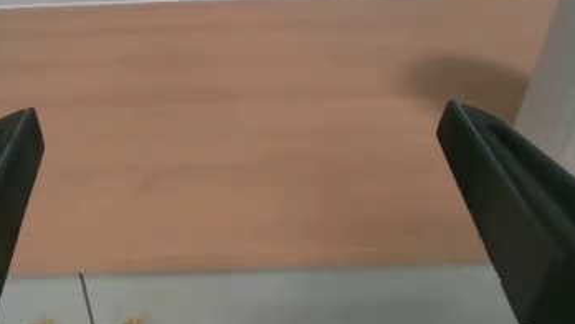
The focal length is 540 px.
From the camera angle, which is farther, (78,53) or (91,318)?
(78,53)

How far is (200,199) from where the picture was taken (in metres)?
0.463

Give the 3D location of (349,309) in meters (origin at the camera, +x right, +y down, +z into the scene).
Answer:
(0.048, 0.123, 0.462)

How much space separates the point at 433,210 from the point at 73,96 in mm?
407

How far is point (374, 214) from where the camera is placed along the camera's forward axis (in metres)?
0.466

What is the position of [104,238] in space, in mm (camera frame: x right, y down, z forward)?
(-147, 62, 413)

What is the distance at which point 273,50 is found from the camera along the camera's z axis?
72.6 cm

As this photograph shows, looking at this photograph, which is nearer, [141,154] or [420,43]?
[141,154]

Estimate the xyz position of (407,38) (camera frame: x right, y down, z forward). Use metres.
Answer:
(0.162, -0.173, 0.782)

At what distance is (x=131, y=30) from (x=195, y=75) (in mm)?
185

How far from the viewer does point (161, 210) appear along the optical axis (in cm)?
44.7

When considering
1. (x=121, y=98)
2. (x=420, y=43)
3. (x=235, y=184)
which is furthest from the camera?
(x=420, y=43)

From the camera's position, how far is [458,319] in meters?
0.498

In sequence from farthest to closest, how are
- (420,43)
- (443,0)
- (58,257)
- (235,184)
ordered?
(443,0) > (420,43) > (235,184) > (58,257)

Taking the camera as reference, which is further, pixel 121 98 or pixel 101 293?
pixel 121 98

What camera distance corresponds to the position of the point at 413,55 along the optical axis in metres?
0.734

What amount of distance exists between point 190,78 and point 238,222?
265mm

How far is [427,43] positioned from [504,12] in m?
0.197

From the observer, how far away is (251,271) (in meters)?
0.410

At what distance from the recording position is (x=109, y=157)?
0.503 meters

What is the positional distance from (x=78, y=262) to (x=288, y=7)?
0.599 m

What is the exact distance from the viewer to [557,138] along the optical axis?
481 mm

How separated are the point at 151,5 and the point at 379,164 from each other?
1.717ft
